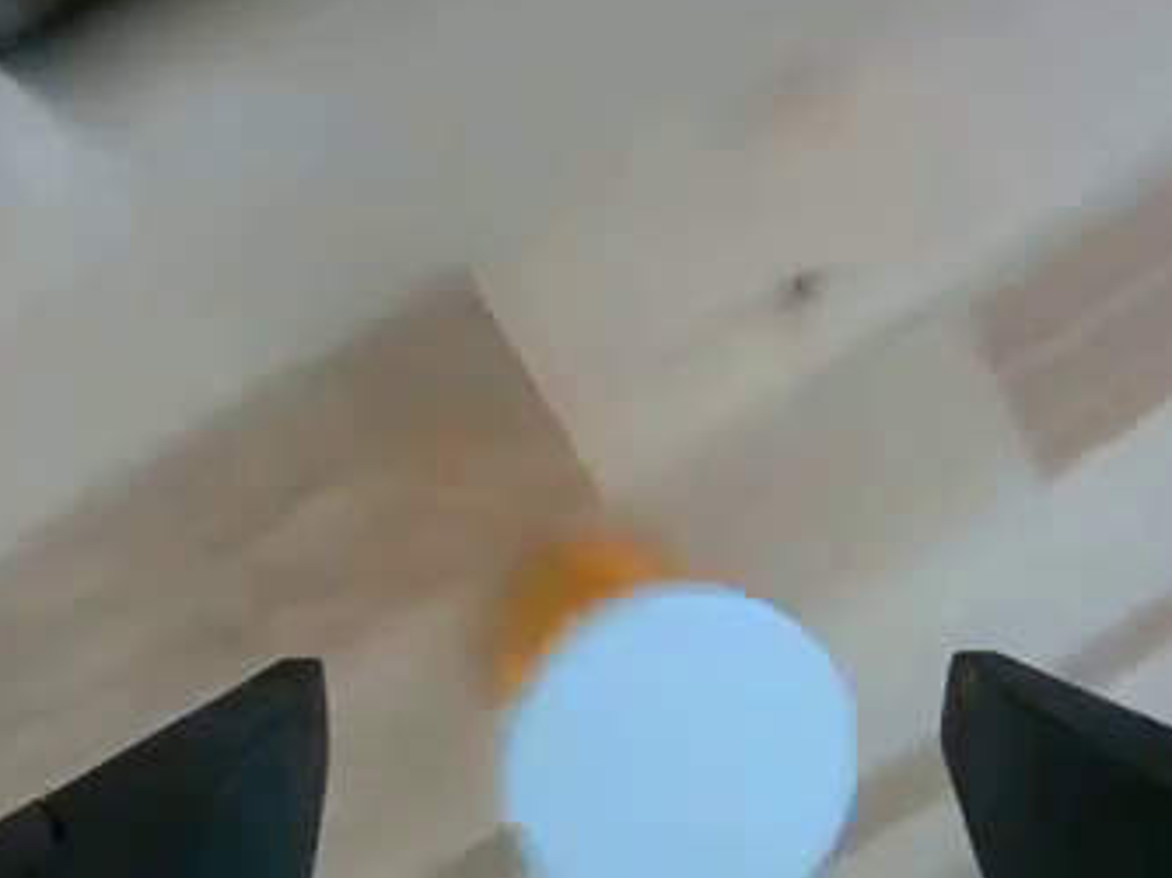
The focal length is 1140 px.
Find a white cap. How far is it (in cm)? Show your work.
Location: (680, 729)
Endpoints: (505, 760), (855, 760)
Size in the image = 855 - 505 = 350 px
Actual size ≈ 4.2 cm
Distance = focal length × actual size / size in the image = 1140 × 4.2 / 350 = 13.7 cm
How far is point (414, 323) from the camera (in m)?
0.185
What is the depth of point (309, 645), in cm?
19.3
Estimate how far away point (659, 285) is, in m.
0.189
